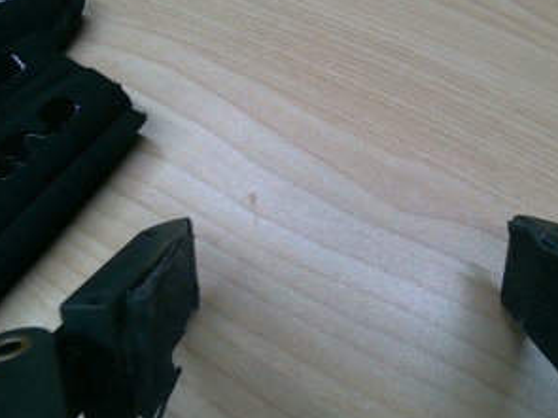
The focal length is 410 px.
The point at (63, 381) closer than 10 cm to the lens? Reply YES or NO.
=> YES.
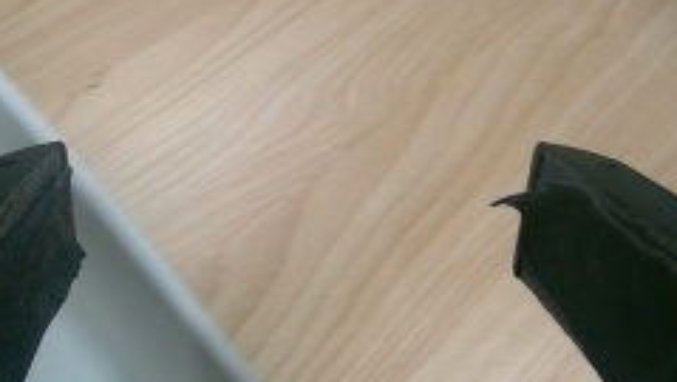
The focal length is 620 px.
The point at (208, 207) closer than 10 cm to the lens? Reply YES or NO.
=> NO.
